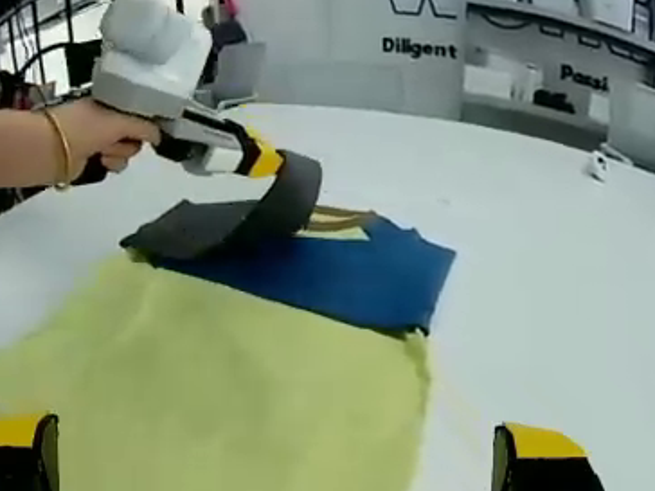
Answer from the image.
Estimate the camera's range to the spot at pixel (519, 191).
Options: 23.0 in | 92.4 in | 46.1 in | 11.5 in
23.0 in
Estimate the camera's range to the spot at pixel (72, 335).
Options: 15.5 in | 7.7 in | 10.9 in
10.9 in
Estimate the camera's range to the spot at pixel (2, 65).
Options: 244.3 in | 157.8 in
157.8 in
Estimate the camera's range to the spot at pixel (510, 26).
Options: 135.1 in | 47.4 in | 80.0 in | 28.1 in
80.0 in
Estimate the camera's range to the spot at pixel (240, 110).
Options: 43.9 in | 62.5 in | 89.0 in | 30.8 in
43.9 in
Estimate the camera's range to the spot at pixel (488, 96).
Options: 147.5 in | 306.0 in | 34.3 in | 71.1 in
71.1 in
